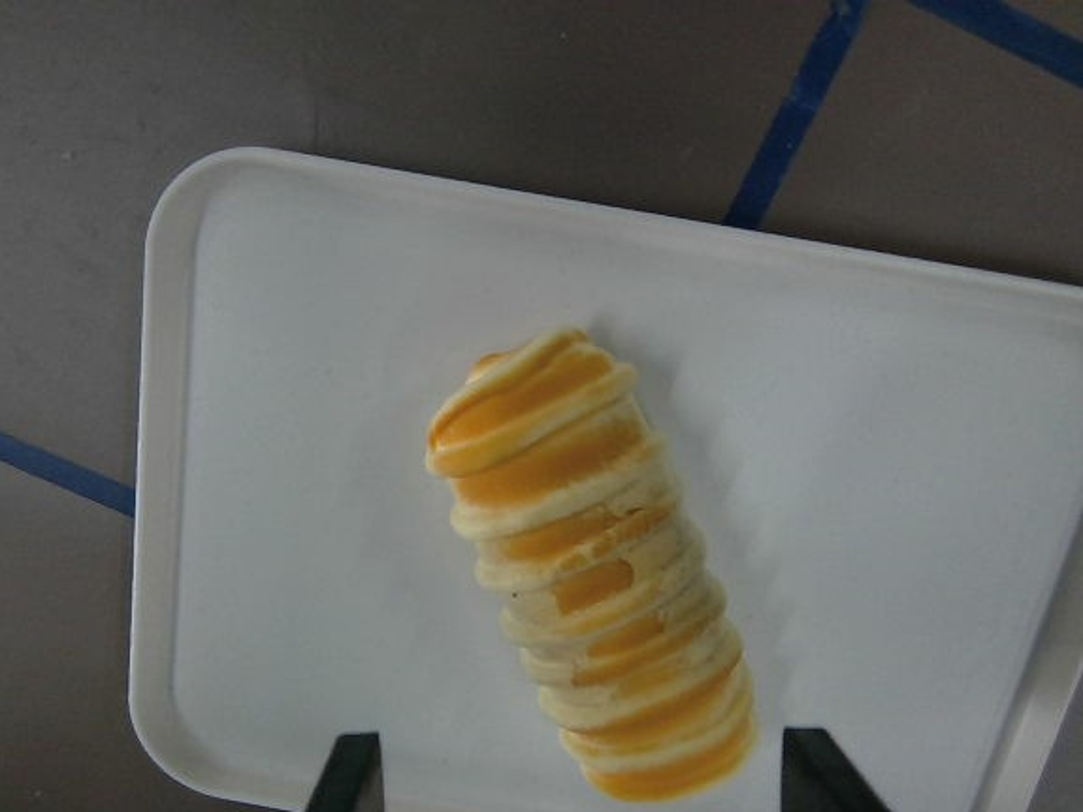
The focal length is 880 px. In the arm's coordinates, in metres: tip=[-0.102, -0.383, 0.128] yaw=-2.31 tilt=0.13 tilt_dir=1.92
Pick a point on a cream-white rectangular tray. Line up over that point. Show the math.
Cream-white rectangular tray: pixel (884, 422)
Spot straight below the gripper: (576, 587)
Gap right in the picture ≈ 0.094 m
Gap up in the picture ≈ 0.038 m
Picture right, in the arm's axes = (cos(yaw), sin(yaw)) = (cos(-2.31), sin(-2.31)) = (-0.674, -0.739)
Picture up, in the arm's axes = (-sin(yaw), cos(yaw)) = (0.739, -0.674)
Move = gap right × picture right + gap up × picture up = 0.094 × (-0.674, -0.739) + 0.038 × (0.739, -0.674) = (-0.035, -0.095) m
Goal = tip + move = (-0.102, -0.383) + (-0.035, -0.095) = (-0.137, -0.478) m
Length of the move = √((-0.035)² + (-0.095)²) = 0.101 m
Lined up before moving (within 0.02 m)? 0.101 ≥ 0.02, so no
